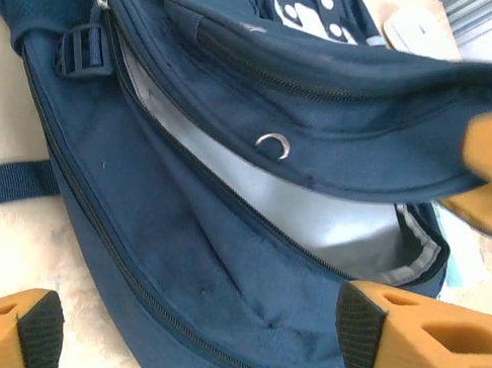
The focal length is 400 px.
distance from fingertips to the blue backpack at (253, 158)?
approximately 10.1 cm
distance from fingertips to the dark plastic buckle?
approximately 16.2 cm
